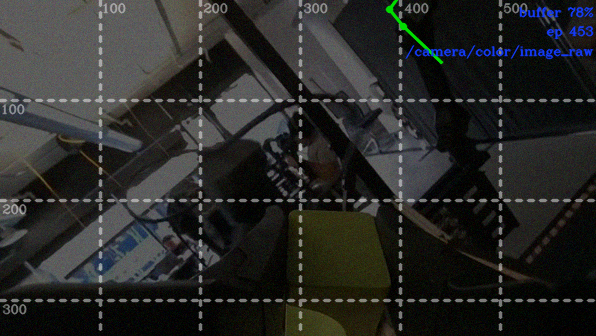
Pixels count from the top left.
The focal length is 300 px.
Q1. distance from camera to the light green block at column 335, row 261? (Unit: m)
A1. About 0.09 meters

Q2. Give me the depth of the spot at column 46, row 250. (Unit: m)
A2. About 3.68 meters

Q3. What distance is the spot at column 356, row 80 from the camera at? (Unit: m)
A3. About 3.79 meters

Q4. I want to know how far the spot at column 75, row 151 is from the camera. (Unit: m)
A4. About 3.86 meters

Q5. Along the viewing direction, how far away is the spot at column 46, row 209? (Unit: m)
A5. About 3.75 meters

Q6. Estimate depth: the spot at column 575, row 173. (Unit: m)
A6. About 1.64 meters

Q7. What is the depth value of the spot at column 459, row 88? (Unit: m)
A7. About 2.37 meters

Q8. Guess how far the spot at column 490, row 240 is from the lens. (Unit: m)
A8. About 0.74 meters

